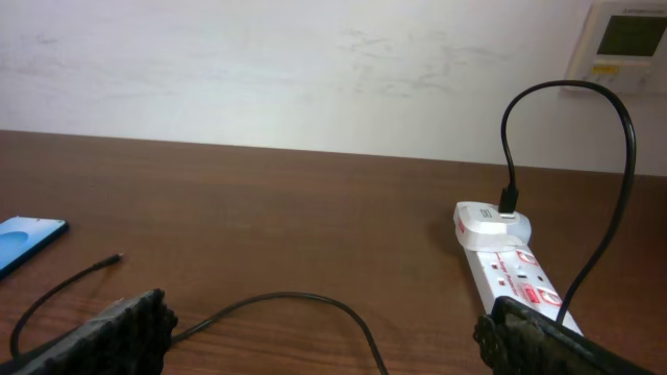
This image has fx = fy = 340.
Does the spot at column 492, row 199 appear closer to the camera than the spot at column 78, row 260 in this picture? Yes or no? no
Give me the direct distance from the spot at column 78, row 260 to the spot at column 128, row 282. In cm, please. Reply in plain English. The estimated distance from the spot at column 128, row 282 to the spot at column 78, row 260 is 7.3 centimeters.
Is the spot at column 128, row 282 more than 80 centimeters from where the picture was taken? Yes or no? no
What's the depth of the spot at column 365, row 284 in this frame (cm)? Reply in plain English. Seen from the camera, the spot at column 365, row 284 lies at a depth of 34.0 centimeters.
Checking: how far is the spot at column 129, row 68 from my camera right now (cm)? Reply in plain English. The distance between the camera and the spot at column 129, row 68 comes out to 59.1 centimeters.
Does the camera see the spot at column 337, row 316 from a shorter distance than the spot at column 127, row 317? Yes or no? no
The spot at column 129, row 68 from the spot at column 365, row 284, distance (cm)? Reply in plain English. The 3D distance between the spot at column 129, row 68 and the spot at column 365, row 284 comes to 55.5 centimeters.
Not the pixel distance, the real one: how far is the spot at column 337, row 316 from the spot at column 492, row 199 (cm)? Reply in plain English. The 3D distance between the spot at column 337, row 316 and the spot at column 492, row 199 comes to 32.5 centimeters.
